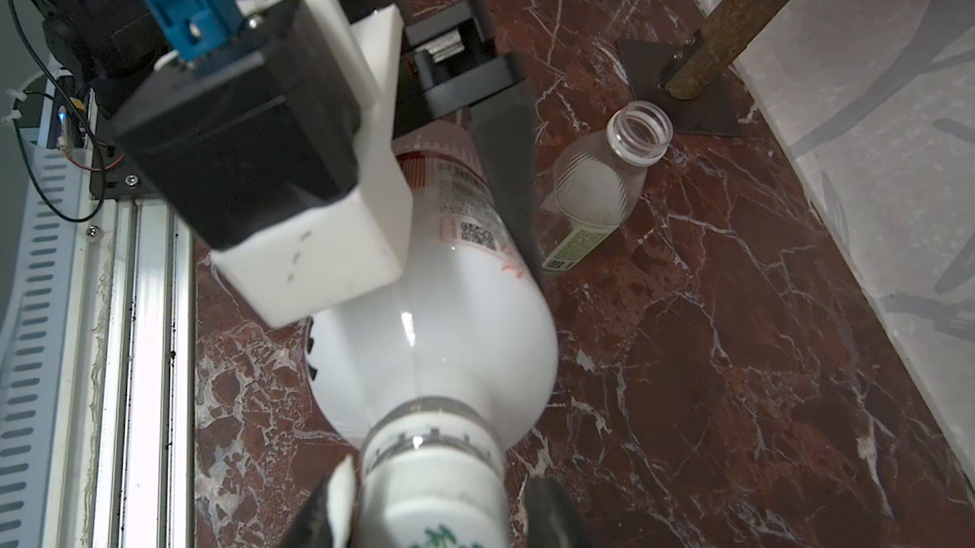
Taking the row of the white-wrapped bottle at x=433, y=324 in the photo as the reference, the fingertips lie below it.
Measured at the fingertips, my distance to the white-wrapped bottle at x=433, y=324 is 3.6 cm.
